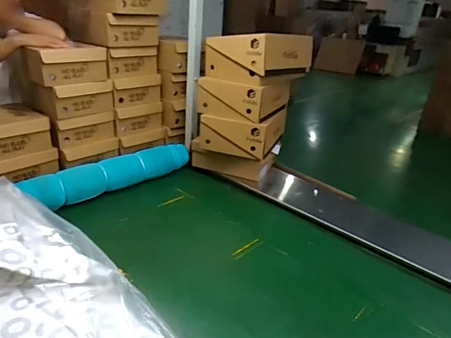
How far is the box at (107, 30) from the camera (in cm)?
149.3
